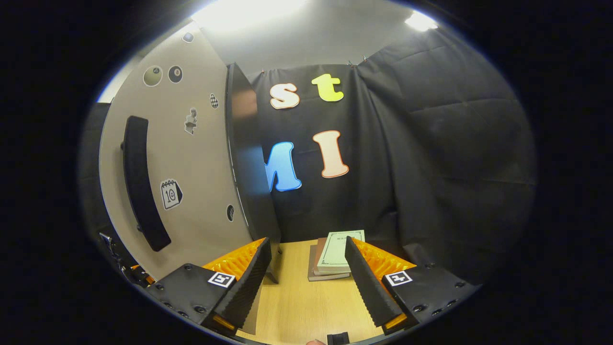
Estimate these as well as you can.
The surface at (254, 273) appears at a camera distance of 80 mm.
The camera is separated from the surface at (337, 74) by 844 mm.
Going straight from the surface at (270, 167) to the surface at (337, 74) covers 860 mm.
